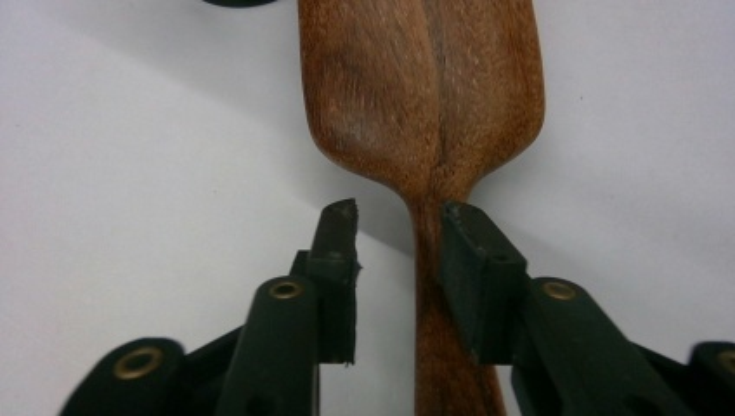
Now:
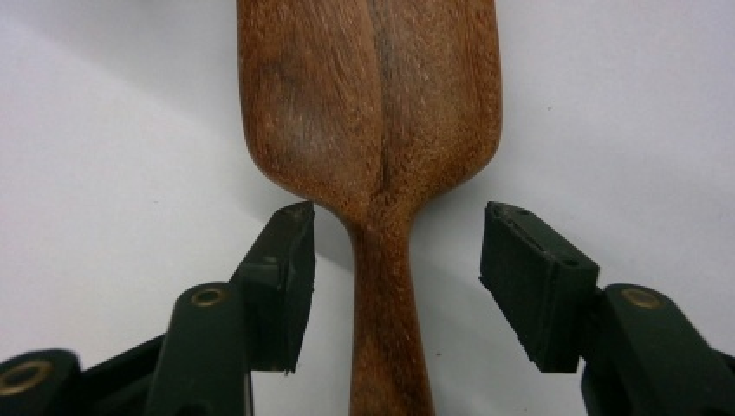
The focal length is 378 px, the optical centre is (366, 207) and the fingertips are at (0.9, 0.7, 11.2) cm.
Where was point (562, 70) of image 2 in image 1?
[592, 61]
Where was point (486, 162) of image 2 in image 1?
[533, 137]
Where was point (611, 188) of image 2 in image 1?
[648, 167]
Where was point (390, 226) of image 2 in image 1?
[449, 197]
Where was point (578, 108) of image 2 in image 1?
[610, 95]
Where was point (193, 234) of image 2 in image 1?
[252, 222]
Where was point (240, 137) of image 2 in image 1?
[300, 125]
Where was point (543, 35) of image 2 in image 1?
[572, 30]
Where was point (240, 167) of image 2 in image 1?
[294, 159]
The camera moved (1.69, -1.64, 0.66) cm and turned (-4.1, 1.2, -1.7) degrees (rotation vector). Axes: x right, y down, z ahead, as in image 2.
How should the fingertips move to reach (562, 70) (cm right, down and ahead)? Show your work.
Same point in image 1: (592, 61)
Lens distortion: small
Without the rotation = (592, 61) rotated by (4.1, -1.2, 1.7) degrees = (593, 38)
Shift in y = 38 - 70 = -32 px
Pixels from centre = 38 - 207 = -169 px
Depth = (focal length * move down - pixels from centre * move ahead) / shift = (378 * (-1.64) - (-169) * 0.66) / (-32) = (-619.92 - (-111.54)) / (-32) = -508.38 / (-32) = 15.9 cm
Right of the camera = (x - centre x) * depth / focal length = (562 - 366) * 15.9 / 378 = 8.2 cm
Down from the camera = (y - centre y) * depth / focal length = (70 - 207) * 15.9 / 378 = -5.8 cm
Offset = (right, down, depth) - fingertips = (8.2, -5.8, 15.9) - (0.9, 0.7, 11.2) = (7.3, -6.5, 4.7) cm
Is that point where the fingertips would close? no
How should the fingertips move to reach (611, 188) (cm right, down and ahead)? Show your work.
Same point in image 1: (648, 167)
Lens distortion: small
Without the rotation = (648, 167) rotated by (4.1, -1.2, 1.7) degrees = (640, 148)
Shift in y = 148 - 188 = -40 px
Pixels from centre = 148 - 207 = -59 px
Depth = (focal length * move down - pixels from centre * move ahead) / shift = (378 * (-1.64) - (-59) * 0.66) / (-40) = (-619.92 - (-38.94)) / (-40) = -580.98 / (-40) = 14.5 cm
Right of the camera = (x - centre x) * depth / focal length = (611 - 366) * 14.5 / 378 = 9.4 cm
Down from the camera = (y - centre y) * depth / focal length = (188 - 207) * 14.5 / 378 = -0.7 cm
Offset = (right, down, depth) - fingertips = (9.4, -0.7, 14.5) - (0.9, 0.7, 11.2) = (8.5, -1.4, 3.3) cm
Is that point where the fingertips would close? no
